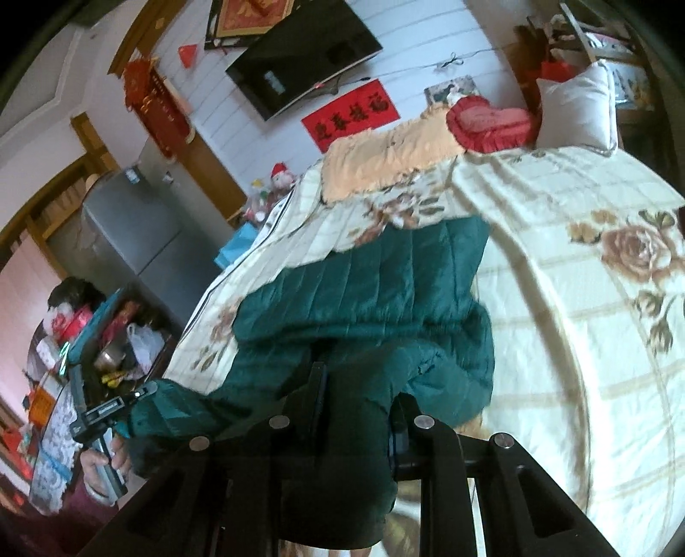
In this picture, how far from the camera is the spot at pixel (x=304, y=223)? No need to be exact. Approx. 111 centimetres.
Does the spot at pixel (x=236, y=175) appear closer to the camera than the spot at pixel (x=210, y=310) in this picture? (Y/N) N.
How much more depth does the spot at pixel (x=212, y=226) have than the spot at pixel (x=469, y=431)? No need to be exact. Approx. 174 centimetres.
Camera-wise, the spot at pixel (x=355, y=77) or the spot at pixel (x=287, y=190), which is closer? The spot at pixel (x=355, y=77).
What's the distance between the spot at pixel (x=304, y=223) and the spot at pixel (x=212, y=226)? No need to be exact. Approx. 127 centimetres.
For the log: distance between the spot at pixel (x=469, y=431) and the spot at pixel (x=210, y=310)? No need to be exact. Approx. 87 centimetres.
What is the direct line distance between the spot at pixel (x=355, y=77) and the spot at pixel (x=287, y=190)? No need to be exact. Approx. 73 centimetres.
